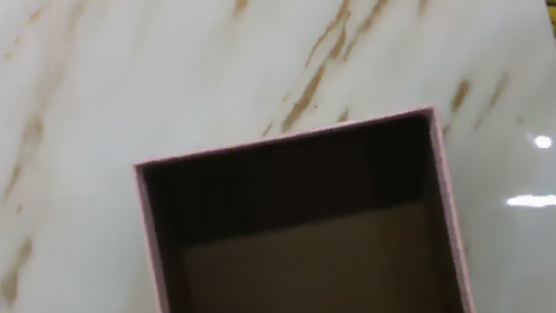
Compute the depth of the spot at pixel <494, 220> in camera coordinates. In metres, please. 0.348 m
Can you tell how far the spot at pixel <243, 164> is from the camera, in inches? 13.9 in
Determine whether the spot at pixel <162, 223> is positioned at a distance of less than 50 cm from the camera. Yes
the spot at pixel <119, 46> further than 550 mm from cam No
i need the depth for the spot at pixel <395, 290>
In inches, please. 13.6 in
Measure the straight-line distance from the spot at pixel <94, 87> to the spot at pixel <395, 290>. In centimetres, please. 20.5 cm
